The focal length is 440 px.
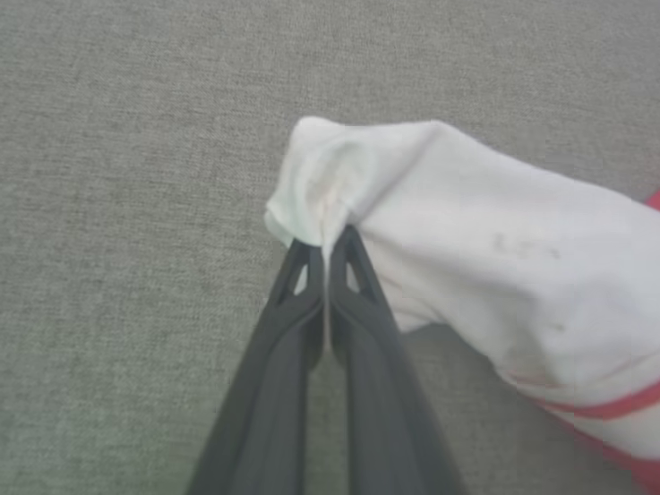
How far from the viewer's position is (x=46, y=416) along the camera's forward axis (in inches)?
4.75

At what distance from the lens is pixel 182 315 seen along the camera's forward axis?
0.135 metres

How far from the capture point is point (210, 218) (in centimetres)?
14.7

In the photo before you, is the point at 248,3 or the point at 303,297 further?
the point at 248,3

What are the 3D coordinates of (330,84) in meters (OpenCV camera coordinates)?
(0.000, -0.070, 0.182)

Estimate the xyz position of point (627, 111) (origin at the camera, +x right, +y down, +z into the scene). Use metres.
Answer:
(0.144, -0.066, 0.201)

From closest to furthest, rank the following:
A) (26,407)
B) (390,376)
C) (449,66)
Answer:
(390,376)
(26,407)
(449,66)

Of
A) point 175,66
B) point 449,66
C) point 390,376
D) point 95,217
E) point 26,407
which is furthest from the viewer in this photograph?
point 449,66

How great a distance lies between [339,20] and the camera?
20.4cm

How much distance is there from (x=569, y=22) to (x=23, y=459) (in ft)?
0.999

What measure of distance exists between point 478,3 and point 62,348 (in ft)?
0.821

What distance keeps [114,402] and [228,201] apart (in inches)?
2.68

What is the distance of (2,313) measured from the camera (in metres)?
0.127

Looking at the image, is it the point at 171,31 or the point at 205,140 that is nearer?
the point at 205,140

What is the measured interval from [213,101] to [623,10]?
0.259 meters

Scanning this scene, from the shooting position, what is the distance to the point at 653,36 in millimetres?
239

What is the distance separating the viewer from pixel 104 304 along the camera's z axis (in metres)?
0.132

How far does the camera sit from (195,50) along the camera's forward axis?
18.1 centimetres

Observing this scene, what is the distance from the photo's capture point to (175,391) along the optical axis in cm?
12.8

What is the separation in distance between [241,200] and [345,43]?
0.098 m

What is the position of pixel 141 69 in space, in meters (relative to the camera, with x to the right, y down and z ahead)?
(-0.076, -0.072, 0.172)

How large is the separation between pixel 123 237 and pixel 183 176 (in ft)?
0.093

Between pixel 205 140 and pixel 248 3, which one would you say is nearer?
pixel 205 140
